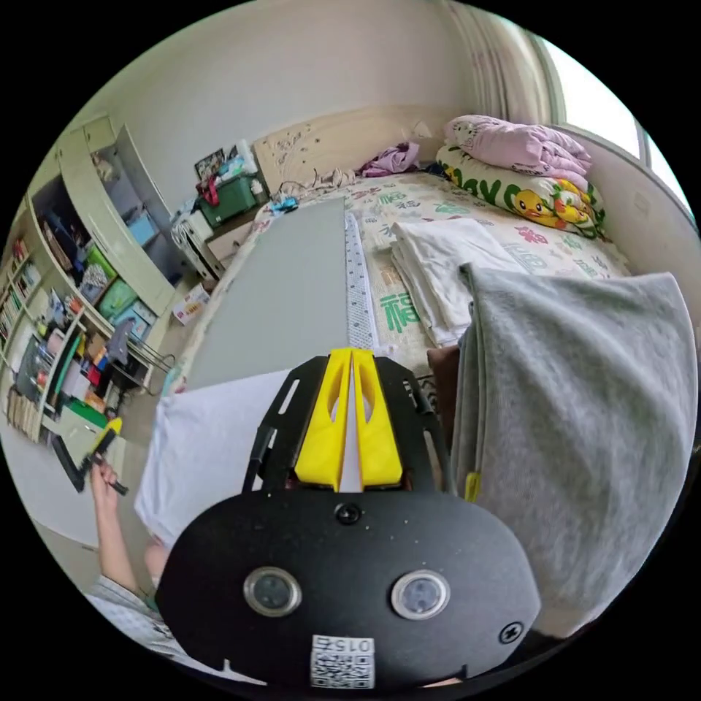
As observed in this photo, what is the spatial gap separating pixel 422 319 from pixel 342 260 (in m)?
0.380

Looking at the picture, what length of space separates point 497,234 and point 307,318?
758mm

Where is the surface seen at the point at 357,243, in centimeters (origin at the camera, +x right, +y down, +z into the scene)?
(1.7, -42.2, 71.4)

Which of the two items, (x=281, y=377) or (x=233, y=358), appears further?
(x=233, y=358)

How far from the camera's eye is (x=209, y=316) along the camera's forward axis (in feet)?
2.447

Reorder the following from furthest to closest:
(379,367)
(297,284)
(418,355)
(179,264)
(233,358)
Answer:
(179,264) → (297,284) → (233,358) → (418,355) → (379,367)

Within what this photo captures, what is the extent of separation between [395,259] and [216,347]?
0.628 meters

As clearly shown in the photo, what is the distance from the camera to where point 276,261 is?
79.1cm

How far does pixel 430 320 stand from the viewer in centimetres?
42.6

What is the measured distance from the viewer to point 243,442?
366 mm

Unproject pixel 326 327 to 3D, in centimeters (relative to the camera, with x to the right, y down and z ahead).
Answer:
(-6.4, -6.7, 49.7)

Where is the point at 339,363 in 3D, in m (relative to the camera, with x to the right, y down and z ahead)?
(-0.007, 0.004, 0.108)

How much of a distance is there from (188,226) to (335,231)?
177.9 centimetres

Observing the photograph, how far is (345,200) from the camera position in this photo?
3.713ft

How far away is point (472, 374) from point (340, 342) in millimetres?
310

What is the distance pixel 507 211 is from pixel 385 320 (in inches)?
39.07

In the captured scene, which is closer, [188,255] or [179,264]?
[188,255]

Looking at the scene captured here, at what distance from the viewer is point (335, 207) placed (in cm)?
105.1

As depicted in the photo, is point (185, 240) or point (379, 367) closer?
point (379, 367)

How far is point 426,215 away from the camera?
0.763 meters

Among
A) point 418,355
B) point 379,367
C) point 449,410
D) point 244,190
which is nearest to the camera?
point 379,367

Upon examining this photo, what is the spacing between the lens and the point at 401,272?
1.829 ft

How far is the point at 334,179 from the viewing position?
132.1 cm
